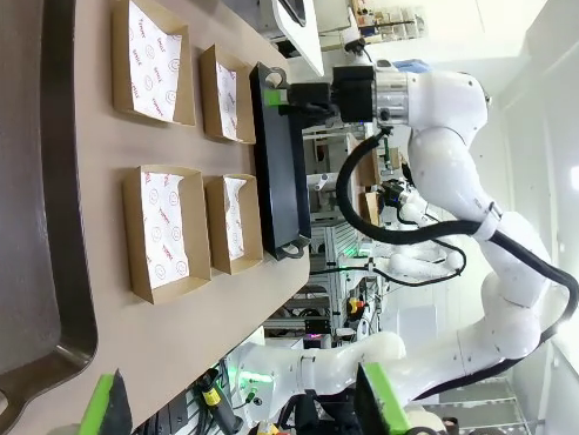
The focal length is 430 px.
<question>Can you tell how far the point at (423, 48) is from the camera (m)?</question>
<answer>4.22</answer>
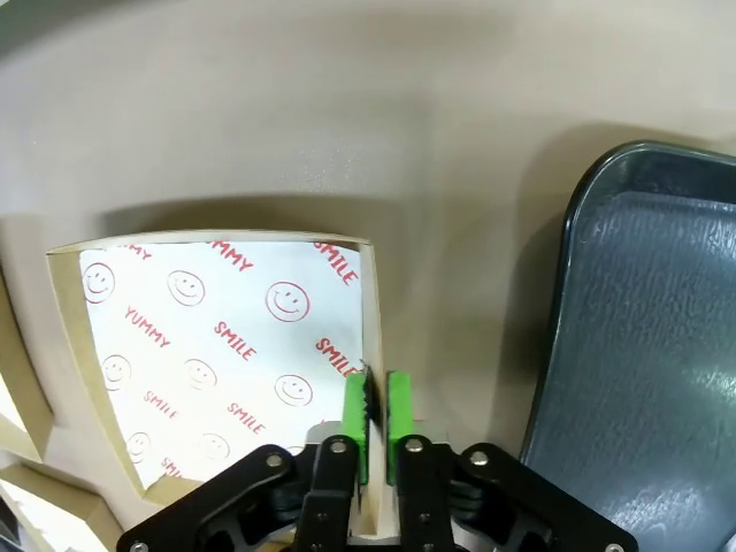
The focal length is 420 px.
<question>Can you tell how far the point at (384, 44) is from the camera (m)?</question>
<answer>0.12</answer>
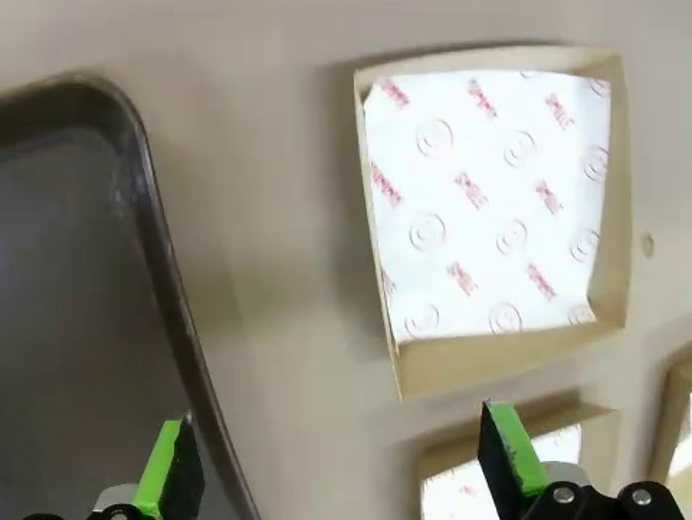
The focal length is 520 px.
<question>Can you tell how far the point at (356, 49) is from the camera (m)?</question>
<answer>0.22</answer>
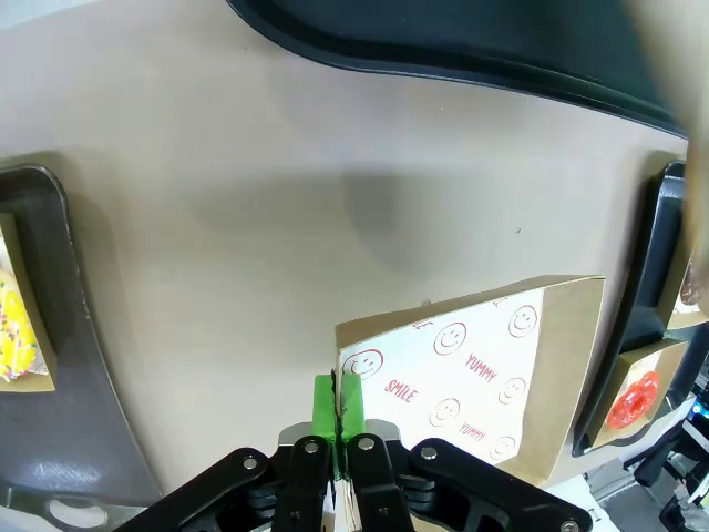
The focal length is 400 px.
<question>Can you tell how far the point at (319, 439) is from the camera (m)?</question>
<answer>0.10</answer>
